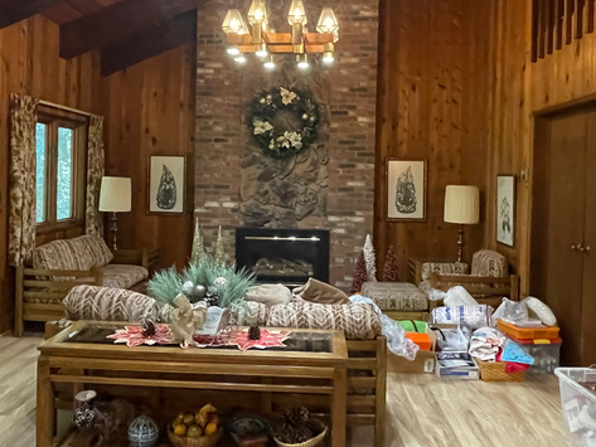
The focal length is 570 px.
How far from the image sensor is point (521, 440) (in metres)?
3.38

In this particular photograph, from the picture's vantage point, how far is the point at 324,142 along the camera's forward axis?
6.50 m

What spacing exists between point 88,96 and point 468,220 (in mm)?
4451

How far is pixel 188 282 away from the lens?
3.19m

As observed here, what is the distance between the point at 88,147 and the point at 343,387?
16.1 feet

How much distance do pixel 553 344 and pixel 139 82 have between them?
534cm

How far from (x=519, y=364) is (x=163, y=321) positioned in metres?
2.73

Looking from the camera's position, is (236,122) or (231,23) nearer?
(231,23)

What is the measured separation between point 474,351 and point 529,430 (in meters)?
1.00

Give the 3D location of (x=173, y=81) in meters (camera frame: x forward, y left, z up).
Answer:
(6.89, 1.55, 1.78)

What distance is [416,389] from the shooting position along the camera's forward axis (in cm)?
413

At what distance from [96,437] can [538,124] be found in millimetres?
4203

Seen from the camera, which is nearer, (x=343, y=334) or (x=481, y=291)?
(x=343, y=334)

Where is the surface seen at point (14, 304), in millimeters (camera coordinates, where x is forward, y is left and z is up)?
(5192, 2591, -717)

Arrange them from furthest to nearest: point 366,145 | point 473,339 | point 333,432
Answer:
point 366,145 > point 473,339 > point 333,432

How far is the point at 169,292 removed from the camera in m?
3.07

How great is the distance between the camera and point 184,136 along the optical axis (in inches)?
274

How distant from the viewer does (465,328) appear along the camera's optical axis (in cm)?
473

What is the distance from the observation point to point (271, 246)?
6.62 m

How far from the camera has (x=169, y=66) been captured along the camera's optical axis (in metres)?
6.88

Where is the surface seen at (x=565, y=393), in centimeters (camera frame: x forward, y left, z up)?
(206, -92, -58)

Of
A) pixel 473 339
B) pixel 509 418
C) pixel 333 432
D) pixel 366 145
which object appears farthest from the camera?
pixel 366 145

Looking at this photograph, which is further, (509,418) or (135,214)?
(135,214)
